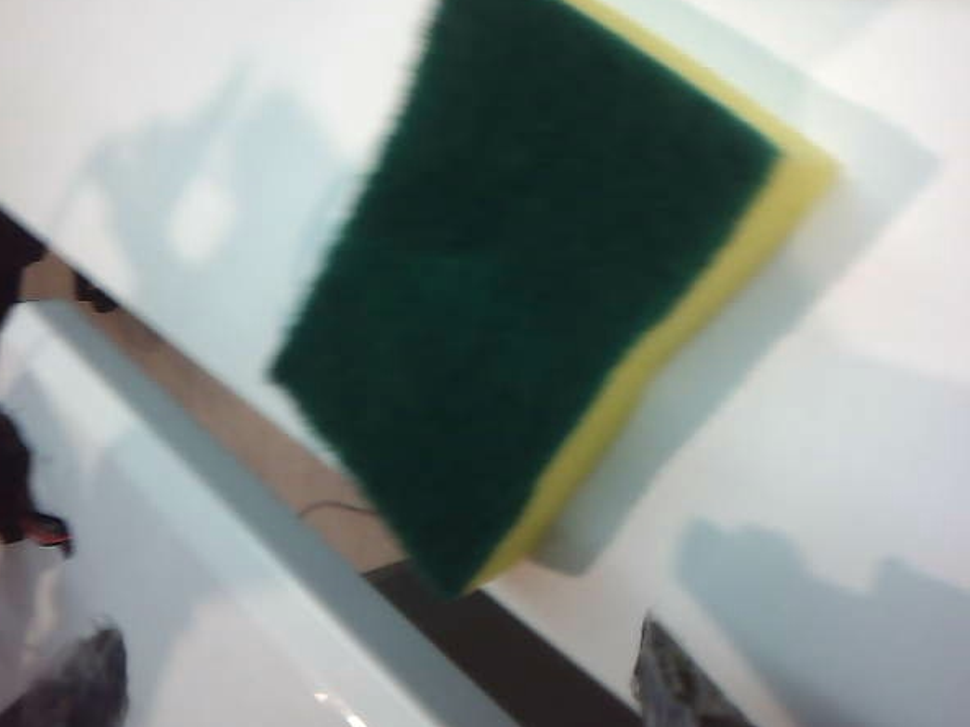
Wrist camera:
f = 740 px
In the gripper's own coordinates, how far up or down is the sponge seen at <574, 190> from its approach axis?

up: 39 mm

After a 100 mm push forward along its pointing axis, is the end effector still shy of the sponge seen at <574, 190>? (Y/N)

N

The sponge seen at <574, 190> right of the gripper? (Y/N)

Y

